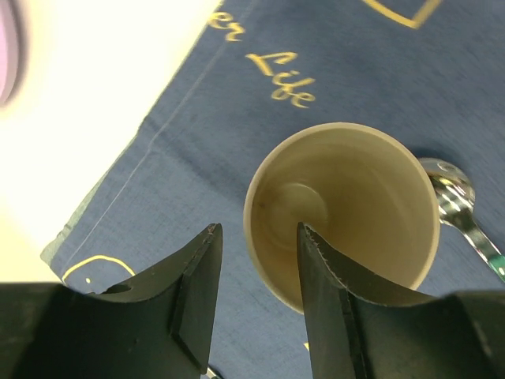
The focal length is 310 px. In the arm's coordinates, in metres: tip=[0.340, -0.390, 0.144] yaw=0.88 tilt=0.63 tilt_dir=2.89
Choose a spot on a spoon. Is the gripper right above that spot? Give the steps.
Spoon: pixel (453, 187)
Spot straight below the gripper: (291, 186)
Error right in the image ≈ 0.107 m
Error up in the image ≈ 0.000 m
Image right, in the arm's axes = (cos(yaw), sin(yaw)) = (cos(0.88), sin(0.88)) = (0.637, 0.771)
Image up, in the arm's axes = (-sin(yaw), cos(yaw)) = (-0.771, 0.637)
Move = error right · image right + error up · image up = 0.107 · (0.637, 0.771) + 0.000 · (-0.771, 0.637) = (0.068, 0.082) m
Goal = tip + move = (0.340, -0.390) + (0.068, 0.082) = (0.408, -0.308) m
Distance to move = √(0.068² + 0.082²) = 0.107 m
Lined up (within 0.02 m)? 0.107 ≥ 0.02, so no
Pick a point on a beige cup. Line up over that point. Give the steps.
Beige cup: pixel (342, 178)
Spot straight below the gripper: (291, 186)
Error right in the image ≈ 0.035 m
Error up in the image ≈ 0.014 m
Image right, in the arm's axes = (cos(yaw), sin(yaw)) = (cos(0.88), sin(0.88)) = (0.637, 0.771)
Image up, in the arm's axes = (-sin(yaw), cos(yaw)) = (-0.771, 0.637)
Move = error right · image right + error up · image up = 0.035 · (0.637, 0.771) + 0.014 · (-0.771, 0.637) = (0.012, 0.036) m
Goal = tip + move = (0.340, -0.390) + (0.012, 0.036) = (0.352, -0.354) m
Distance to move = √(0.012² + 0.036²) = 0.038 m
Lined up before the move (within 0.02 m)? 0.038 ≥ 0.02, so no
